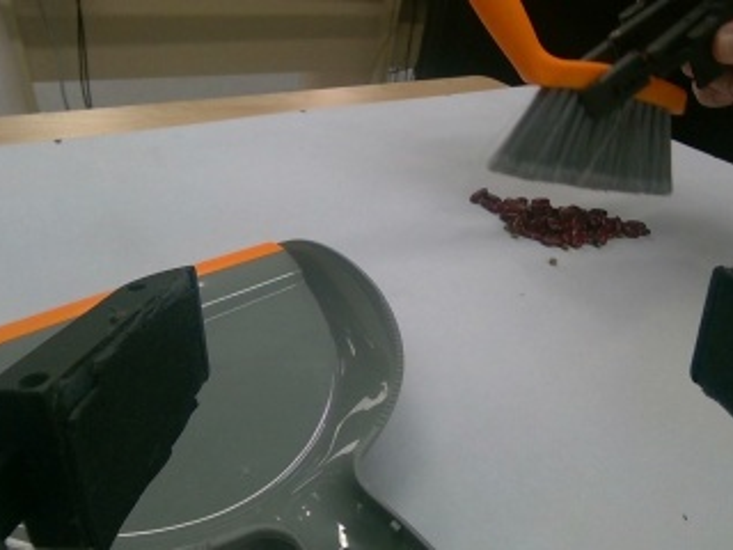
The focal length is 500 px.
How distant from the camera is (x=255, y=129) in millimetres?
418

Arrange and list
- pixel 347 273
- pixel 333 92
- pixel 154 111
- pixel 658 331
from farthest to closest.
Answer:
1. pixel 333 92
2. pixel 154 111
3. pixel 658 331
4. pixel 347 273

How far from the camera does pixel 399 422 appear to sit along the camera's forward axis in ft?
0.658

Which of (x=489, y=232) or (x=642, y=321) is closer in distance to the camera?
(x=642, y=321)

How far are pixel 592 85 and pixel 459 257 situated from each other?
0.132m

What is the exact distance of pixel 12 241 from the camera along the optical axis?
25.7 centimetres

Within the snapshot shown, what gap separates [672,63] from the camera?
0.275m

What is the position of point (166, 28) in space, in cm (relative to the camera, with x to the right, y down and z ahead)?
(-54.3, -67.0, 137.1)

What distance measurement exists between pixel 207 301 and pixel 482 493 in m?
0.147

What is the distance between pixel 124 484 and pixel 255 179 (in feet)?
0.977

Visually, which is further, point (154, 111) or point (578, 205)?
point (154, 111)

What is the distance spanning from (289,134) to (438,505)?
1.078 feet

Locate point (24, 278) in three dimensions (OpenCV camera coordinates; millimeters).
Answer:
(-158, 2, 237)

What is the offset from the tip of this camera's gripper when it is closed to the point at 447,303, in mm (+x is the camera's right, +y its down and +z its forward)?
(27, 9, 154)

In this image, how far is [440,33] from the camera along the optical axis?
1461 millimetres

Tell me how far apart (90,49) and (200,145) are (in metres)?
1.197

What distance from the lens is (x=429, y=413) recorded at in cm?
20.6

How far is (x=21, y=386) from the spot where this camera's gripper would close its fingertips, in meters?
0.078

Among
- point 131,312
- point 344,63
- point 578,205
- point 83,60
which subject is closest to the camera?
point 131,312

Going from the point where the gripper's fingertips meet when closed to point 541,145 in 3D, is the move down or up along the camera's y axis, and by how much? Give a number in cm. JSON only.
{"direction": "up", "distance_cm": 8.8}

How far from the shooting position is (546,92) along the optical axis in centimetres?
30.2

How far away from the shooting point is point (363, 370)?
20.4 cm

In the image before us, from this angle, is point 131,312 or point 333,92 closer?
point 131,312

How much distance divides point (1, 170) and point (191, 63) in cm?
130.0

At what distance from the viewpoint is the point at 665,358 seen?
0.254 metres

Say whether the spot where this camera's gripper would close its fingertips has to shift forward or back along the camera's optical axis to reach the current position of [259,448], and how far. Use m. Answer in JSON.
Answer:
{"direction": "forward", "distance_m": 0.069}

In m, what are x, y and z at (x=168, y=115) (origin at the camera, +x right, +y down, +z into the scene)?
(-0.177, -0.143, 0.454)
